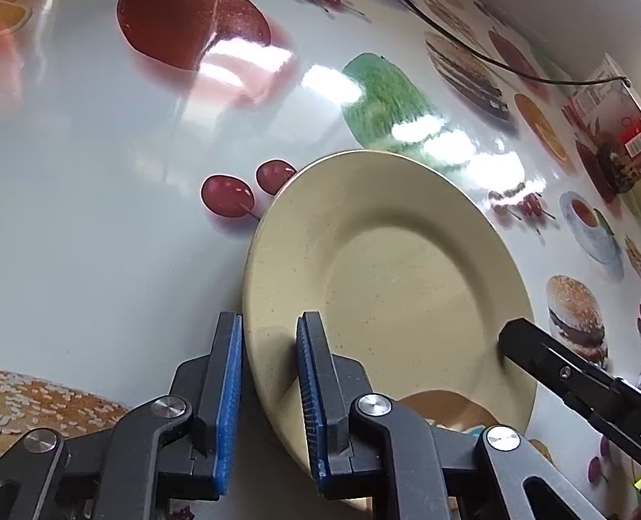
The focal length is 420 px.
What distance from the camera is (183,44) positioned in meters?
0.171

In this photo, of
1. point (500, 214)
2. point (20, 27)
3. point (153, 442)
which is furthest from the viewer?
point (500, 214)

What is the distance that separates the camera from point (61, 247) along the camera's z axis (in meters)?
0.116

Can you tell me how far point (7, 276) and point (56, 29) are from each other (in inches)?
4.58

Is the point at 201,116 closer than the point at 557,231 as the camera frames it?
Yes

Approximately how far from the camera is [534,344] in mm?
166

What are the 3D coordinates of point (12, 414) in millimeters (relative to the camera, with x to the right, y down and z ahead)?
(-86, 48, 92)

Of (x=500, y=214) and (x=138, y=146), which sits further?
(x=500, y=214)

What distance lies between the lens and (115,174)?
134 millimetres

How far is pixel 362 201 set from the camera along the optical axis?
0.541 ft

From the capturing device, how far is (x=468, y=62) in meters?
0.326

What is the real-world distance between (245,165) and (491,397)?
0.143 meters

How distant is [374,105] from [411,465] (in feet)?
0.650

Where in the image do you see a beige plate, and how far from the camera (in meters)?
(405, 279), 0.169 meters

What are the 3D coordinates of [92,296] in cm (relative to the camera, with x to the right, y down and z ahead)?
(-7.0, 1.3, 11.7)

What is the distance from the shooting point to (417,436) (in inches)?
2.94

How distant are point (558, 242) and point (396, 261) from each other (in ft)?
0.599

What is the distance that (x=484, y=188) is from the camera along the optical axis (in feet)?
0.811

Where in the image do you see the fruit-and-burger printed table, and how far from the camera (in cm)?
[62,142], 12.7 cm
